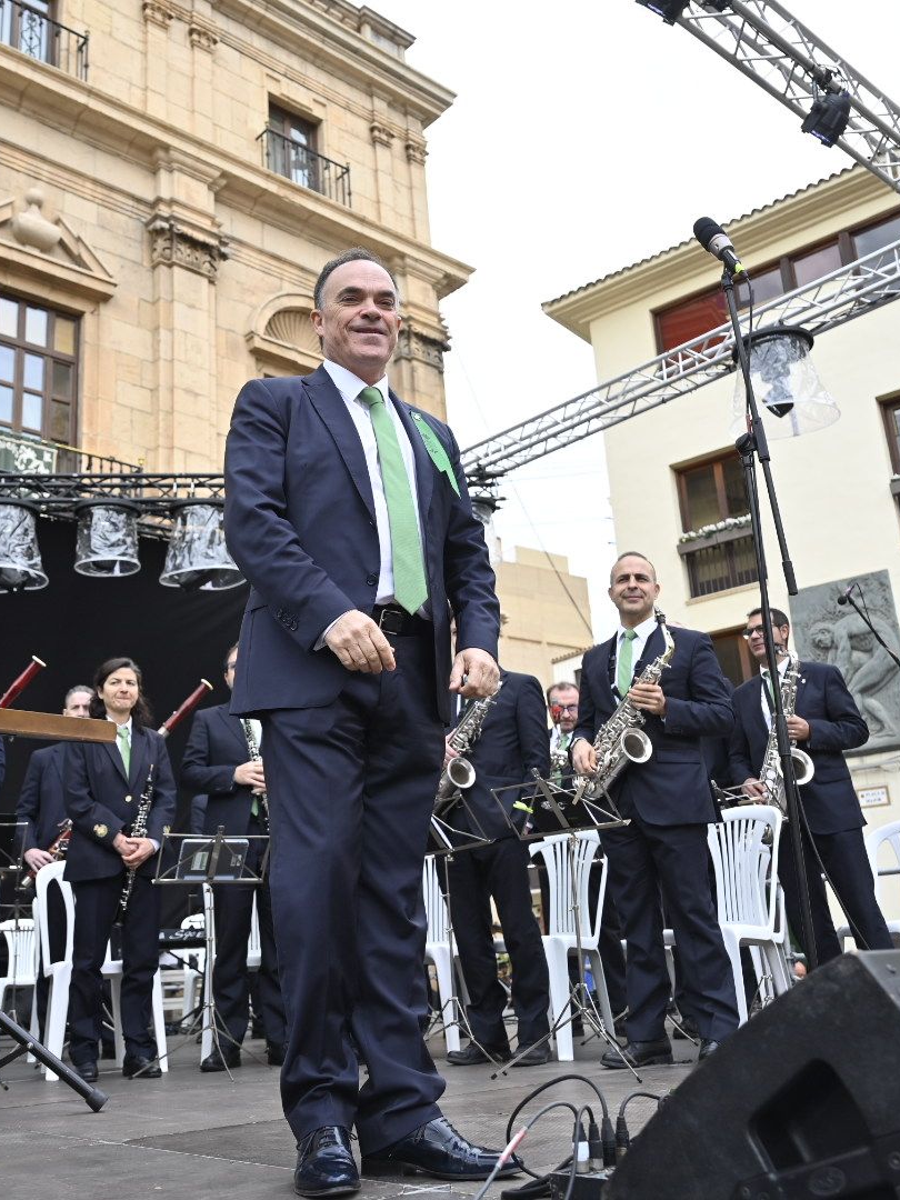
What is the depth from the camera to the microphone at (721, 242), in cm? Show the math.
Edge pixels: (696, 220), (743, 273)
Physical size across the view ~ 25.3 cm
Size in the image = sqrt((743 - 696)**2 + (273 - 220)**2) = 71 px
Focal length ~ 1180 px
Distance from the camera = focal length * physical size / size in the image = 1180 * 25.3 / 71 = 420.5 cm
